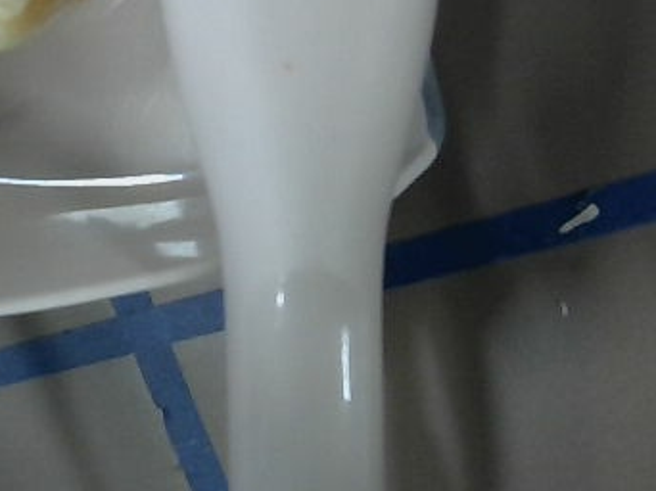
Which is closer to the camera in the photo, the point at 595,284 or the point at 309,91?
the point at 309,91

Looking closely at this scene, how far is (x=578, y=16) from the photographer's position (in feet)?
0.549

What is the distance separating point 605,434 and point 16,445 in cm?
13.9

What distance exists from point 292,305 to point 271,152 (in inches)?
0.88

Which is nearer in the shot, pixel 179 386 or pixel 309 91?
pixel 309 91

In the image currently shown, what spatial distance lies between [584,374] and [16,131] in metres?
0.130

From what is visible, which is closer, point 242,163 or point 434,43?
point 242,163

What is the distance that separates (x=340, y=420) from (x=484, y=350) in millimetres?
69

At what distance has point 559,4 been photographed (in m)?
0.167

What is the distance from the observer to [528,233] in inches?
7.19

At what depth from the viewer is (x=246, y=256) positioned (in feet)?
0.428

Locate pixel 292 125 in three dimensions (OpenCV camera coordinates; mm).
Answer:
(-5, -17, 124)

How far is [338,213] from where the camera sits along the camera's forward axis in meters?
0.128

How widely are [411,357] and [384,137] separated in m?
0.078

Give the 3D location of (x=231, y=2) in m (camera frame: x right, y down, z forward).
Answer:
(-0.013, -0.033, 0.120)

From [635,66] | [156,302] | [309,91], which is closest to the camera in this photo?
[309,91]

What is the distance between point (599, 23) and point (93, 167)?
4.07 inches

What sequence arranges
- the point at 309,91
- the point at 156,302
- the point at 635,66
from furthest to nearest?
the point at 156,302 → the point at 635,66 → the point at 309,91

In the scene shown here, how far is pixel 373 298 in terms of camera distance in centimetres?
13.4

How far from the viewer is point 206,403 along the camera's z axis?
208 millimetres

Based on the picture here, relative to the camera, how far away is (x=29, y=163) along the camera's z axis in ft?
0.612

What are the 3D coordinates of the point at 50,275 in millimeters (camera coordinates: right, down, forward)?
(-50, 5, 156)

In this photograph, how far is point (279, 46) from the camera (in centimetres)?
12.1
